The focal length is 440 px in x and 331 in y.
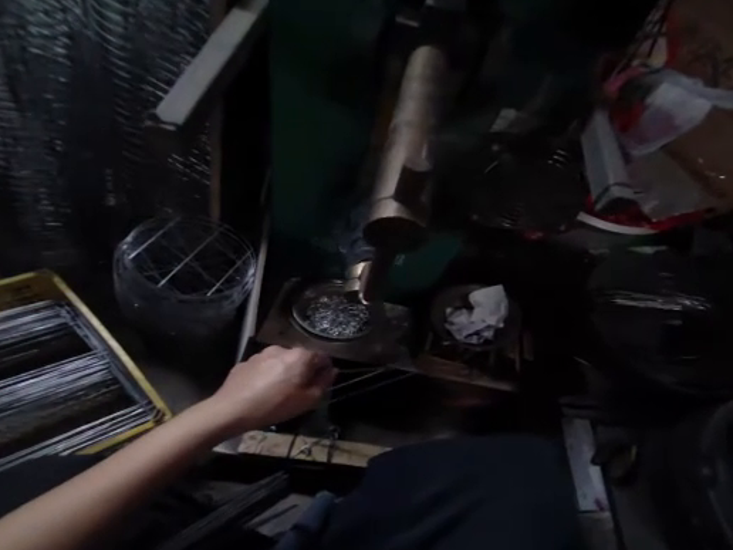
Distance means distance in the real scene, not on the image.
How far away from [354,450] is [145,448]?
1.941ft

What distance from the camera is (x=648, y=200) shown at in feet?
2.546

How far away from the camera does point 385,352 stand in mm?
909

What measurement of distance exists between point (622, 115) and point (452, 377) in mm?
611

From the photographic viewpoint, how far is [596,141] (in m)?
0.435

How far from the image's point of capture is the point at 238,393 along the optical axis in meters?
0.341

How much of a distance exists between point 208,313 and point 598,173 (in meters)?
0.702

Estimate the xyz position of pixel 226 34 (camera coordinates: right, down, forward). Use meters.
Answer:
(-0.125, -0.286, 0.457)

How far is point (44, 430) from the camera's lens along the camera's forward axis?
923 millimetres

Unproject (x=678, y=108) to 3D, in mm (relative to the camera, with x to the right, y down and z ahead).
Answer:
(396, -275, 566)

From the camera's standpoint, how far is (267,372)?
35.5 cm

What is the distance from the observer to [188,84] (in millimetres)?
403

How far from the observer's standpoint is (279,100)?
0.593 m

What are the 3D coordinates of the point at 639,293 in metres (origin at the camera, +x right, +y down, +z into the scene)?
(0.520, 0.047, 0.803)

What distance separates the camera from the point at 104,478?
0.275 metres

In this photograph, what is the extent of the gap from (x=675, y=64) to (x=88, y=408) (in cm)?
143.2
